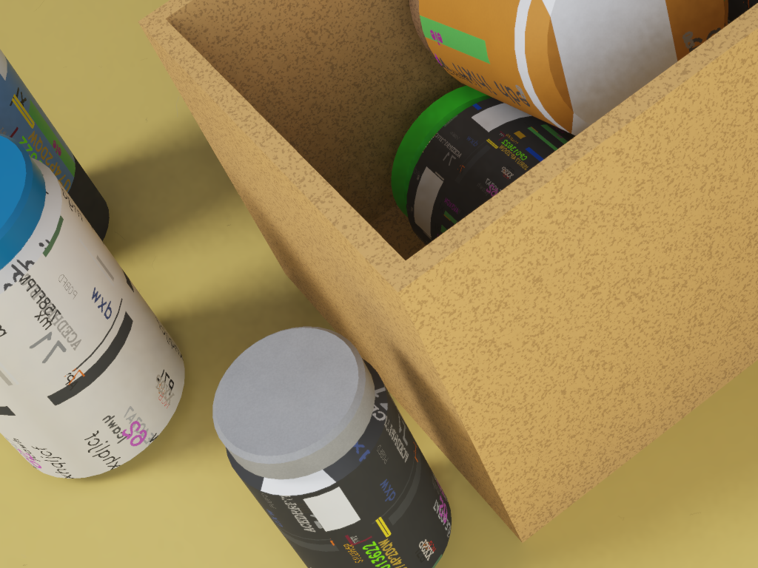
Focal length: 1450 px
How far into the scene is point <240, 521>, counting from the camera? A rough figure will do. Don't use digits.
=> sixty-three centimetres
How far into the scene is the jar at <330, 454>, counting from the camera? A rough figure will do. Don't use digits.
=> fifty-one centimetres
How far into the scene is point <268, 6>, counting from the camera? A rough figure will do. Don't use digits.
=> sixty-one centimetres
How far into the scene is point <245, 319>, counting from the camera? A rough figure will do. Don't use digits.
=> seventy-one centimetres
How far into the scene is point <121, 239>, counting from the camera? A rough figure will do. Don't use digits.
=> seventy-seven centimetres
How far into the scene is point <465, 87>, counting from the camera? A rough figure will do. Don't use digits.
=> sixty-four centimetres
